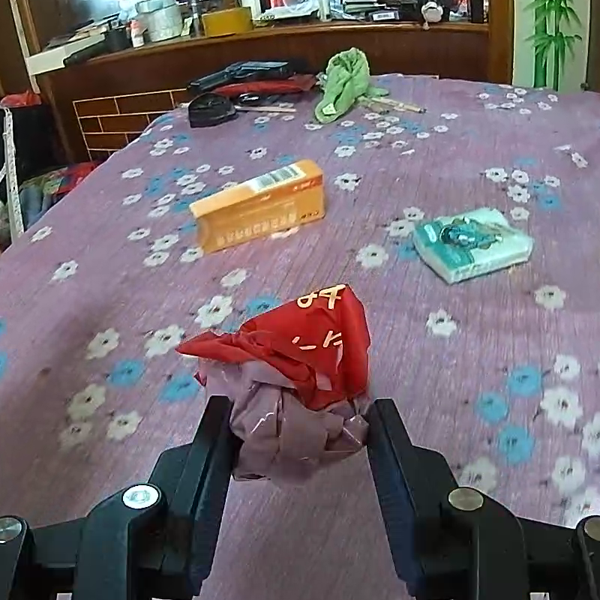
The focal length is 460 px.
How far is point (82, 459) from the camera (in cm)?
21.7
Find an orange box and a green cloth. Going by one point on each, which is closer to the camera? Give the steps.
Orange box: at (283, 197), depth: about 34.5 cm
Green cloth: at (349, 82), depth: about 59.4 cm
Depths: 34.5 < 59.4
Closer: orange box
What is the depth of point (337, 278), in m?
0.315
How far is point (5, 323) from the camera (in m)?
0.314
